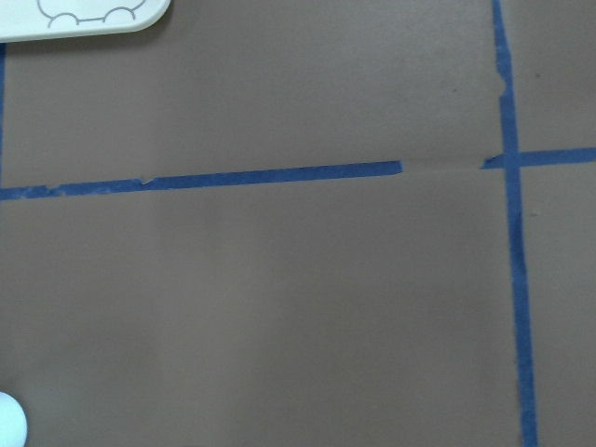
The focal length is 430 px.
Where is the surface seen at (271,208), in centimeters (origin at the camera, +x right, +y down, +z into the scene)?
(-2.0, -1.0, 31.3)

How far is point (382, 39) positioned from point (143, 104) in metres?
0.188

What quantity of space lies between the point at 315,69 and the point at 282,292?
0.542 feet

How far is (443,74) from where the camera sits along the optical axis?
30.3 cm

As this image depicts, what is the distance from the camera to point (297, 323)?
0.303 meters

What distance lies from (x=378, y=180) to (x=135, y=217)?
184 millimetres

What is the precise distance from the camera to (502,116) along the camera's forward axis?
0.294 meters

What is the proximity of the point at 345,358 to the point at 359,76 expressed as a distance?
20.0 cm

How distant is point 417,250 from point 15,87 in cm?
34.9

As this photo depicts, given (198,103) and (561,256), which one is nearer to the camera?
(561,256)

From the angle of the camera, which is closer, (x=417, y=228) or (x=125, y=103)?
(x=417, y=228)

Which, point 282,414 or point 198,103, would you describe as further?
point 198,103

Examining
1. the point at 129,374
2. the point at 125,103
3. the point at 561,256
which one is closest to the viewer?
the point at 561,256

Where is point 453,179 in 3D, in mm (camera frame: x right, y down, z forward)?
(106, -29, 295)

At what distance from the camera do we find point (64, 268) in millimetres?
334

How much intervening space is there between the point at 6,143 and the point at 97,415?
0.229 metres

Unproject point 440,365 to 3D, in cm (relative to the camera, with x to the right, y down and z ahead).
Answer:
(9.4, 9.5, 28.5)

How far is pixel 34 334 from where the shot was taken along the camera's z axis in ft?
1.093

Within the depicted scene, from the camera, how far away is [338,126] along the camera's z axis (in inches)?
12.25

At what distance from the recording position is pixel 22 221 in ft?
1.128

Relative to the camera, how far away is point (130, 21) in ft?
1.118

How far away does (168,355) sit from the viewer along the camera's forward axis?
315 mm

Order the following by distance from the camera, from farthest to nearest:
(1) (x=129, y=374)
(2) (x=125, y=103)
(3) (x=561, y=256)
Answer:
(2) (x=125, y=103)
(1) (x=129, y=374)
(3) (x=561, y=256)
